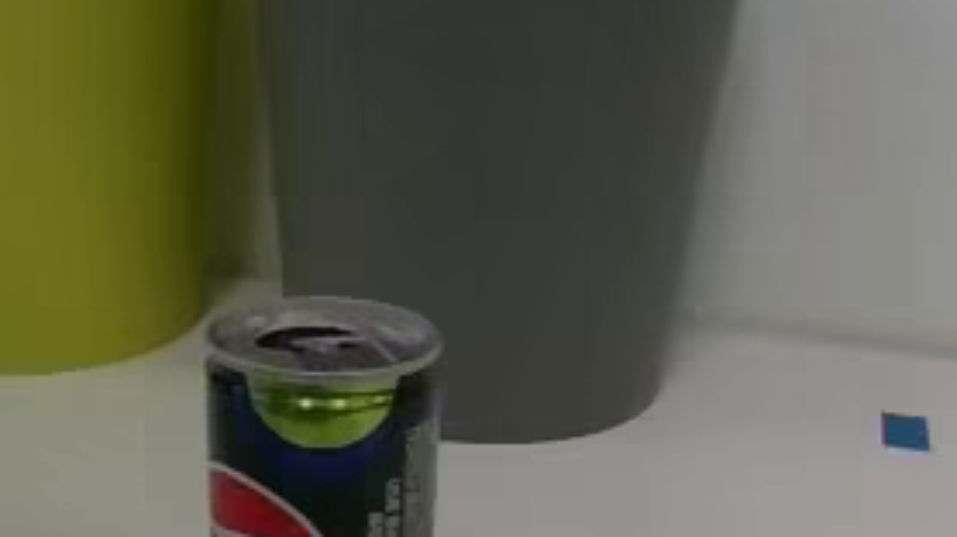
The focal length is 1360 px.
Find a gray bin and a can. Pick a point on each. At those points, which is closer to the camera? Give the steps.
Gray bin: at (504, 77), depth ≈ 45.0 cm
Can: at (321, 452), depth ≈ 28.4 cm
Depths: 28.4 < 45.0
Answer: can
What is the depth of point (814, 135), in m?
0.621
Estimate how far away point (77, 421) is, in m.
0.508
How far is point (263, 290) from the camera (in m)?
0.669
